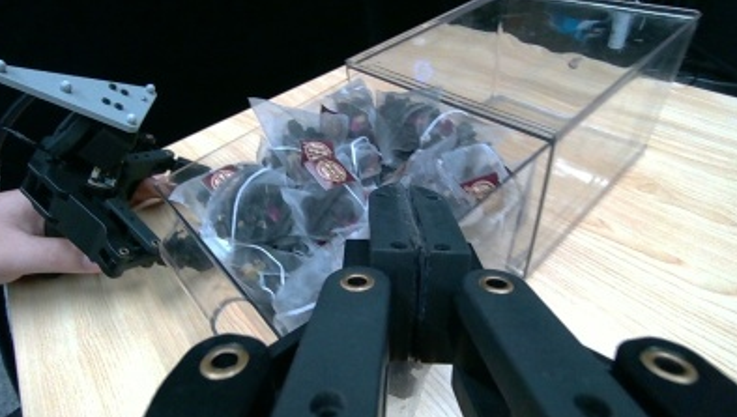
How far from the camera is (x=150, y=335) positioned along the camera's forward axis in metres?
0.268

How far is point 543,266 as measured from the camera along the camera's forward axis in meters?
0.270

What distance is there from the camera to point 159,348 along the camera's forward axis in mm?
260

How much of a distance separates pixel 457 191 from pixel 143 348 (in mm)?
222

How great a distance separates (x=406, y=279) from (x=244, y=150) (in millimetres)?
189

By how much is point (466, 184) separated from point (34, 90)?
22.9 cm

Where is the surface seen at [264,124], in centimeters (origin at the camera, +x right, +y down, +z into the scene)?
(-5.7, -4.7, 22.5)

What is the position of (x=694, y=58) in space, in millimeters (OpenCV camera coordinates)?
(1235, -566, 1517)

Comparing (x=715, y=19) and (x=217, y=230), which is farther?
(x=715, y=19)

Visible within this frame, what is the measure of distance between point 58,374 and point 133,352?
46 mm

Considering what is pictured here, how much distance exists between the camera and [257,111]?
0.225 meters

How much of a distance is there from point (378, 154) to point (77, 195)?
0.618 feet

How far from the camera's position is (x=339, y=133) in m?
0.236

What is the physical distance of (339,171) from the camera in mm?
207

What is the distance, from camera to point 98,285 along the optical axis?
30.6 centimetres

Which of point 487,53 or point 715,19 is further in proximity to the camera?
point 715,19

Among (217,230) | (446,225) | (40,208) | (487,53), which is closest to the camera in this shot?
(446,225)

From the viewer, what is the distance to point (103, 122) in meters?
0.246

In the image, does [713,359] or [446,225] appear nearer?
[446,225]

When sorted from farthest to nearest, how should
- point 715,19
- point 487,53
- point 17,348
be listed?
point 715,19
point 487,53
point 17,348

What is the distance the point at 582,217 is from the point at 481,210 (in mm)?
150

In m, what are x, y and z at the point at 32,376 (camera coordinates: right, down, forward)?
(-0.212, 0.106, 0.257)

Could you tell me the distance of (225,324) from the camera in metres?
0.266
